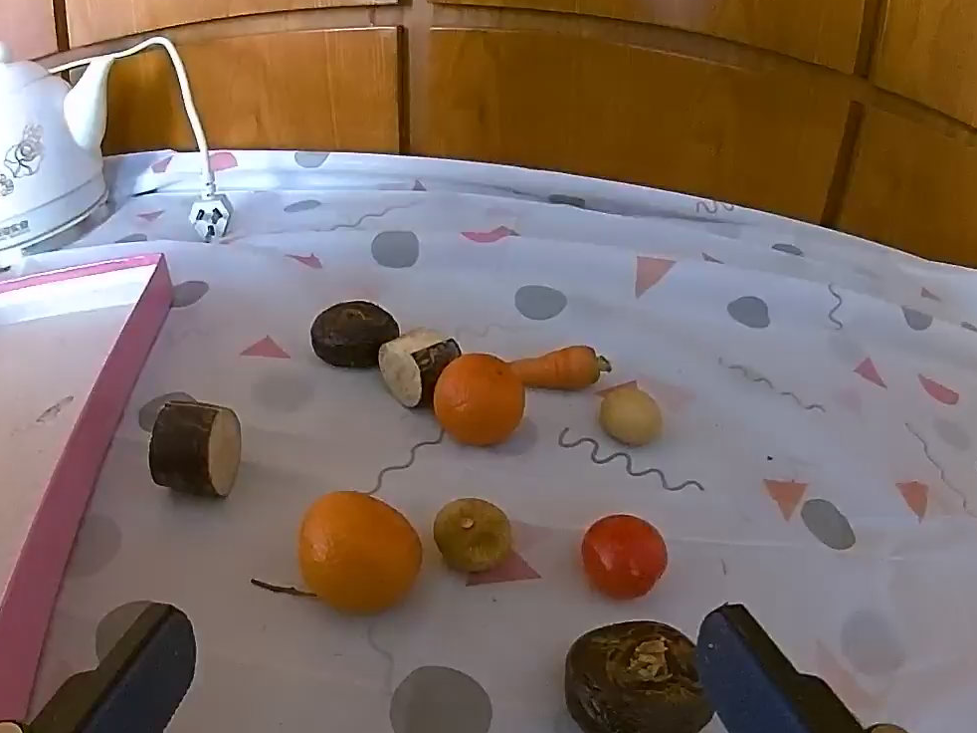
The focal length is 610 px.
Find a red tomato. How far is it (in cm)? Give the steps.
Pixel: (620, 550)
Endpoints: (624, 515), (624, 599)
Apparent size = 599 - 515 = 84 px
Actual size ≈ 2.9 cm
Depth = focal length * actual size / apparent size = 610 * 2.9 / 84 = 21.1 cm
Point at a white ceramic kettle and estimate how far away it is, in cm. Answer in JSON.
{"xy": [29, 131], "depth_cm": 36.8}
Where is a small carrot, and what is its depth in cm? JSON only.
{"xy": [576, 366], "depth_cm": 28.6}
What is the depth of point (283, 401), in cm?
27.5
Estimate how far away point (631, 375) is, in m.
0.306
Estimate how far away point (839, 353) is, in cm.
32.8
